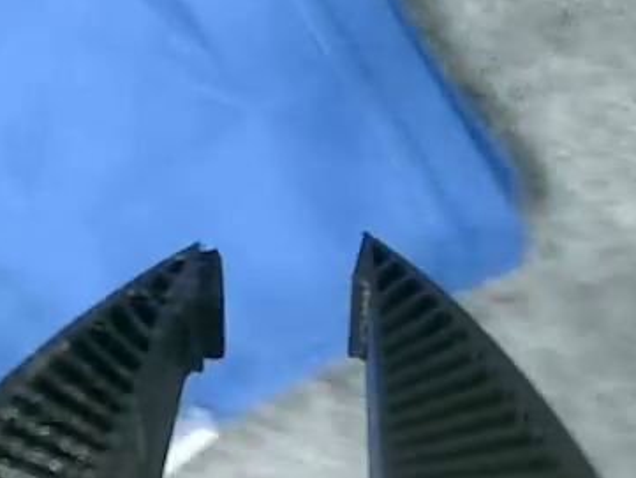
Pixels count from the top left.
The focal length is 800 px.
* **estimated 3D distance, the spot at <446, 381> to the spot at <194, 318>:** 4.1 centimeters
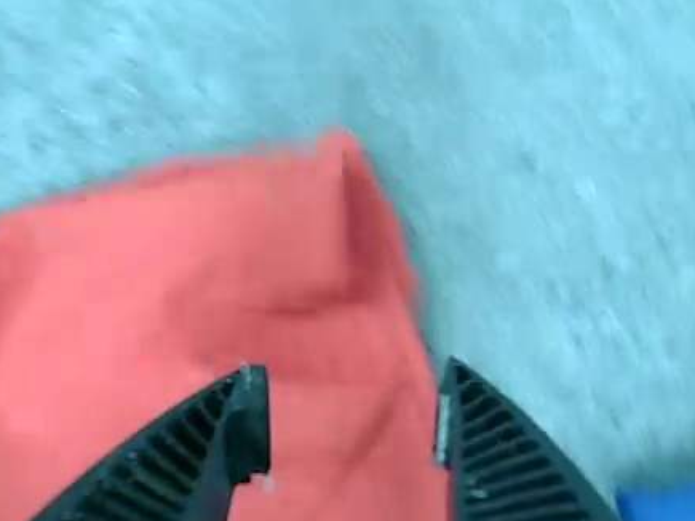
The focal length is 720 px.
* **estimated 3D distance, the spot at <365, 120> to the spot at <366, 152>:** 1.1 centimeters
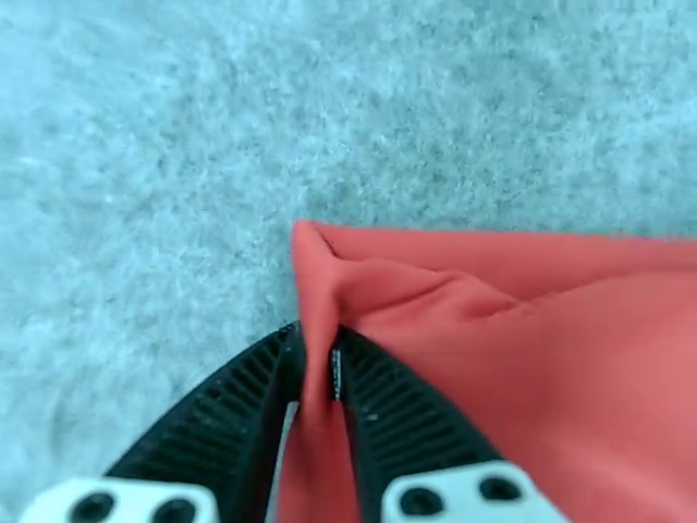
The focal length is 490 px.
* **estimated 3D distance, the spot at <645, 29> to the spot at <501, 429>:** 11.6 centimeters
